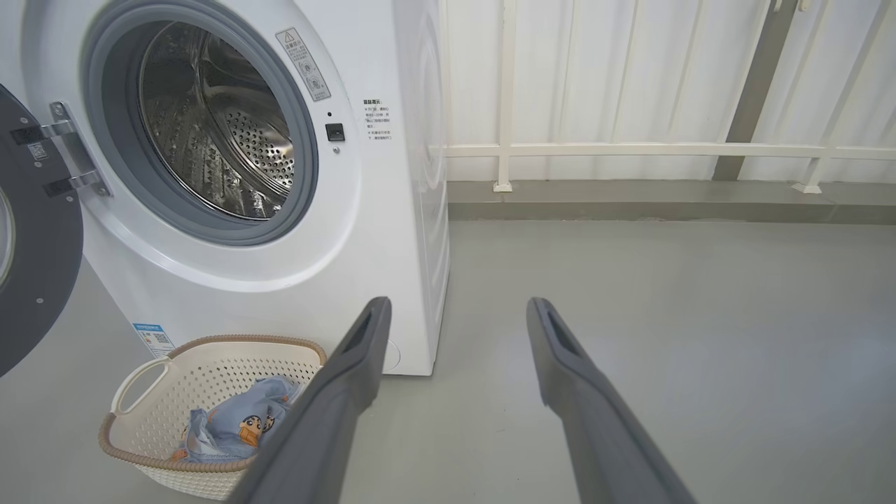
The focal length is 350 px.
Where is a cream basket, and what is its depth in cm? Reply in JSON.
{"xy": [215, 366], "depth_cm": 60.2}
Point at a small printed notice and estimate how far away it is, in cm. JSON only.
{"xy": [378, 121], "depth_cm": 40.2}
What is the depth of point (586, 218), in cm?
120.9
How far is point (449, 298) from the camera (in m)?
0.863
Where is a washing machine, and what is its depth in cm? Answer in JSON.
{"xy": [222, 142], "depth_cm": 70.3}
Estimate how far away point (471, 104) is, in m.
1.186
